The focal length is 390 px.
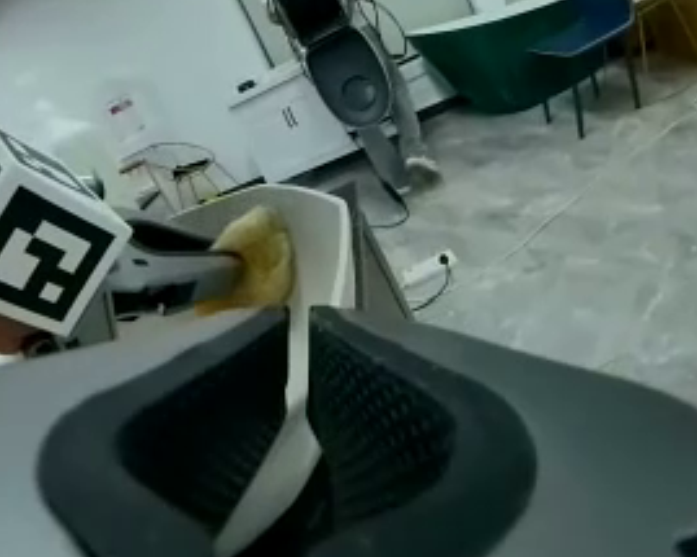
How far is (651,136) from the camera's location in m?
1.396

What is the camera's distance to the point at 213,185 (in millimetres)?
3023

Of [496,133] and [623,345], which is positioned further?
[496,133]

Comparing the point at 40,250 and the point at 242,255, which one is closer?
the point at 40,250

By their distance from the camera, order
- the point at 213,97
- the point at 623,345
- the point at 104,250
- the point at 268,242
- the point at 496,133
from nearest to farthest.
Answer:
the point at 104,250
the point at 268,242
the point at 623,345
the point at 496,133
the point at 213,97

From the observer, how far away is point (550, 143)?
172.7 centimetres

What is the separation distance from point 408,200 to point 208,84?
1839mm

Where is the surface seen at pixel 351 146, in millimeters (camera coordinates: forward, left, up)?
(2371, -27, 814)

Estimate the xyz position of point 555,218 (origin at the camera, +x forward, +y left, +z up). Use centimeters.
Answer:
(137.7, -75.5, 17.4)

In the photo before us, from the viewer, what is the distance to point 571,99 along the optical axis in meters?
1.934

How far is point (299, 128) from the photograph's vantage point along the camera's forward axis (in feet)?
7.511

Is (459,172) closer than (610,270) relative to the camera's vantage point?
No

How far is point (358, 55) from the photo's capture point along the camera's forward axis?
5.018 ft

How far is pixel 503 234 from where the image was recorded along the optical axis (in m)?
1.454

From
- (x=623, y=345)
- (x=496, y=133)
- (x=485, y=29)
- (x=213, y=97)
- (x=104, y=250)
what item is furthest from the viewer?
(x=213, y=97)

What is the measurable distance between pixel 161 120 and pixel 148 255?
309.9 centimetres

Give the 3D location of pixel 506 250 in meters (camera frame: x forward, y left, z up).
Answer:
(1.391, -0.558, 0.078)

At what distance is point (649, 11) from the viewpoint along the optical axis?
157.4cm

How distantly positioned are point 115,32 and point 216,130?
46.49 inches

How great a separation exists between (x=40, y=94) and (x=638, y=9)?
4349mm

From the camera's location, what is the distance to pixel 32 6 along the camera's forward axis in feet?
6.852

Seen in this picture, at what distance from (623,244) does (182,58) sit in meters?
2.939

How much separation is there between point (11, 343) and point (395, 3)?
2.942 meters
